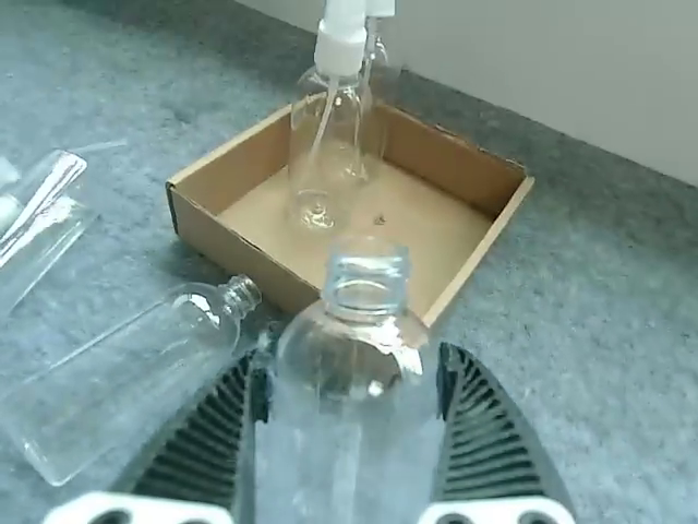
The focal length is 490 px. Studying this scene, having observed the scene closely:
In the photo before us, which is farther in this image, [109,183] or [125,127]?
[125,127]

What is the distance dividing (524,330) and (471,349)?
3.7 cm

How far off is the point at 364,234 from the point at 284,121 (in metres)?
0.09

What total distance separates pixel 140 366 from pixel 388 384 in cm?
16.1

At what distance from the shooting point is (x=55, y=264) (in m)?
0.26

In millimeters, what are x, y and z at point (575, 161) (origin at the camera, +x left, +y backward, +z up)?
(-171, -395, 81)

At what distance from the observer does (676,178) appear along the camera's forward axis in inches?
15.72

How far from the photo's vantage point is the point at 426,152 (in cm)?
33.5

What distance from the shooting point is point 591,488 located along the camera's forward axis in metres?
0.23

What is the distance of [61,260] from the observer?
0.27 metres

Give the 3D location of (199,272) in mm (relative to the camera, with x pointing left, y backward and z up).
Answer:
(90, -273, -5)

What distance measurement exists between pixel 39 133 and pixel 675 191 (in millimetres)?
465

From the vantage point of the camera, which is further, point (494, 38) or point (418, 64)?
point (418, 64)

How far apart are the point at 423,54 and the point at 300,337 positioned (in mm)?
380

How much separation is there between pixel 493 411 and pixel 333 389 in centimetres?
3.8

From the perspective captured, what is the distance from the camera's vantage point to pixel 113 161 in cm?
32.0

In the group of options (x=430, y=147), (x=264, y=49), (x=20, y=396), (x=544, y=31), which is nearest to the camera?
(x=20, y=396)

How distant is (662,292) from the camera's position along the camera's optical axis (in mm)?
315

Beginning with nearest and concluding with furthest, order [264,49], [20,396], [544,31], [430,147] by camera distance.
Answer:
1. [20,396]
2. [430,147]
3. [544,31]
4. [264,49]

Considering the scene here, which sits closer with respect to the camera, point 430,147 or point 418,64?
point 430,147

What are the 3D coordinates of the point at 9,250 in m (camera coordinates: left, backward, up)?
(0.189, -0.264, 0.006)

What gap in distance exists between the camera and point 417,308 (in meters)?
0.28

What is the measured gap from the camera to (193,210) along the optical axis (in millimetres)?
253
